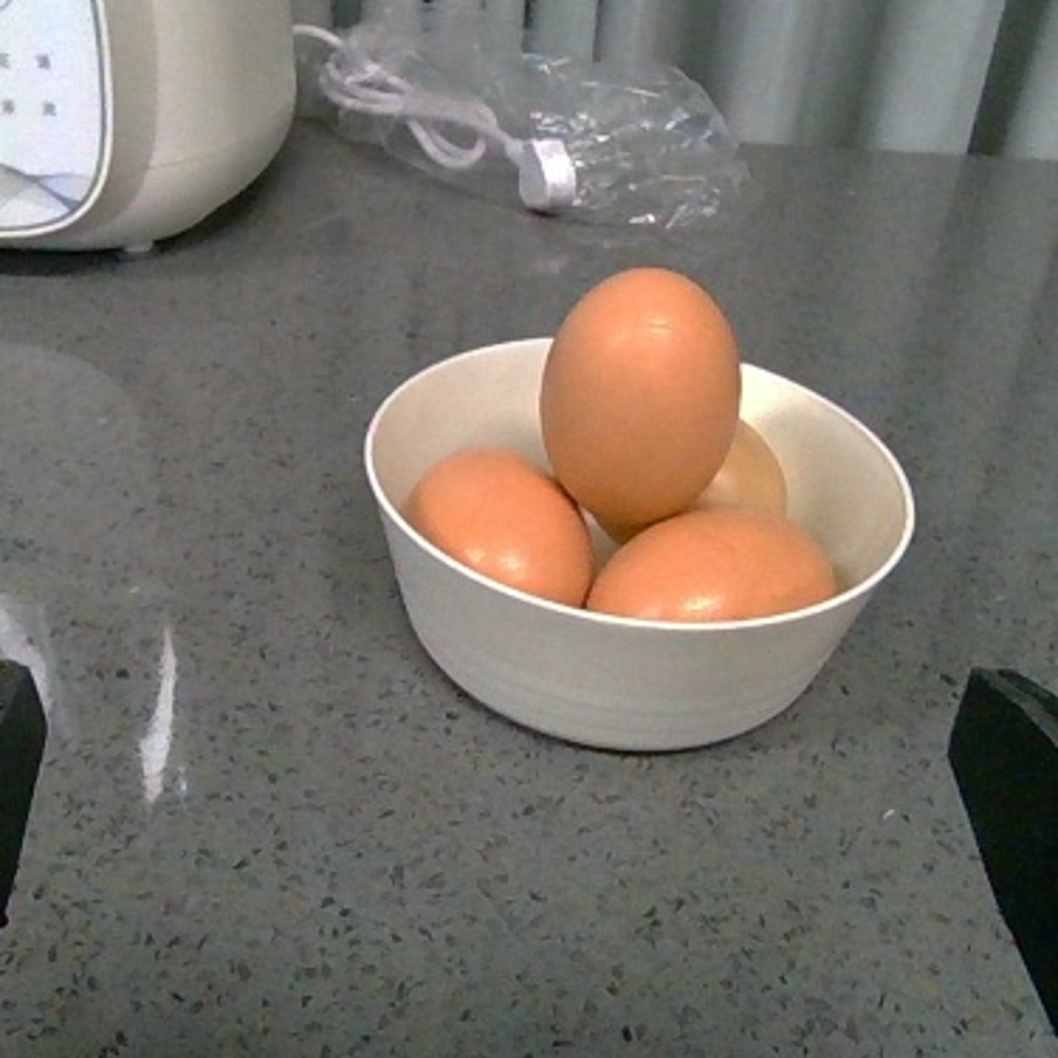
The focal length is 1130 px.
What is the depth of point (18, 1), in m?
0.38
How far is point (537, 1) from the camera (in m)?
0.63
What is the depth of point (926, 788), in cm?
23.1
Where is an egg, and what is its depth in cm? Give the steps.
Pixel: (486, 509)
Edges: (425, 477), (594, 561)
Size in pixels = sqrt((594 - 425)^2 + (561 - 477)^2) = 189 px
Real size ≈ 4.2 cm
Depth = focal length * real size / size in pixels = 1130 * 4.2 / 189 = 25.1 cm
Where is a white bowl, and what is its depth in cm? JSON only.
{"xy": [588, 678], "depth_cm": 21.7}
